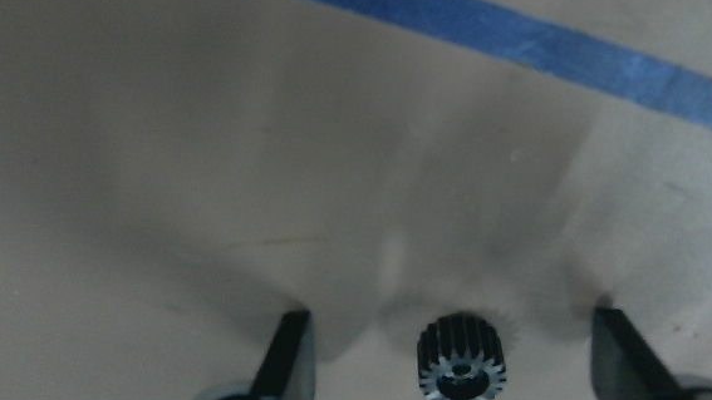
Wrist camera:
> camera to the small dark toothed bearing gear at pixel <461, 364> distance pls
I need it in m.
0.143
